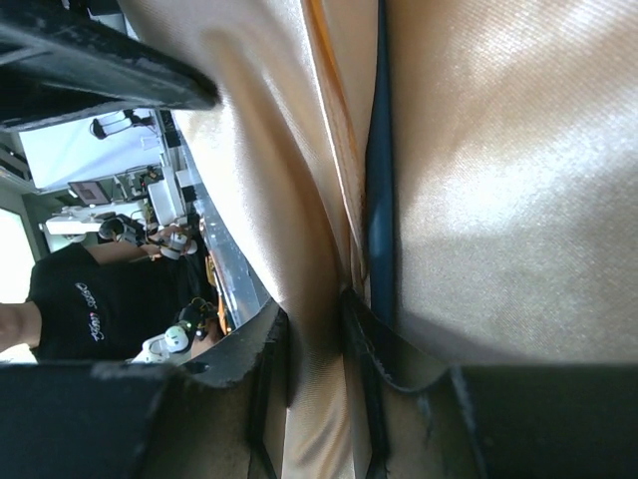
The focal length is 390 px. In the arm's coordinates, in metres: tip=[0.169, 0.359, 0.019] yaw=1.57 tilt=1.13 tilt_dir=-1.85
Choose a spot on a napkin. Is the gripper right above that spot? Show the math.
Napkin: at (498, 180)
Going straight down, the gripper lands at: (349, 284)
Gap right in the picture ≈ 0.055 m
Gap up in the picture ≈ 0.070 m
Picture right, in the arm's axes = (cos(yaw), sin(yaw)) = (cos(1.57), sin(1.57)) = (0.001, 1.000)
Picture up, in the arm's axes = (-sin(yaw), cos(yaw)) = (-1.000, 0.001)
Move = gap right * picture right + gap up * picture up = 0.055 * (0.001, 1.000) + 0.070 * (-1.000, 0.001) = (-0.070, 0.055) m
New position = tip + move = (0.169, 0.359) + (-0.070, 0.055) = (0.099, 0.414) m
Distance to move = sqrt((-0.070)^2 + 0.055^2) = 0.089 m
Lined up (within 0.02 m)? 0.089 >= 0.02, so no
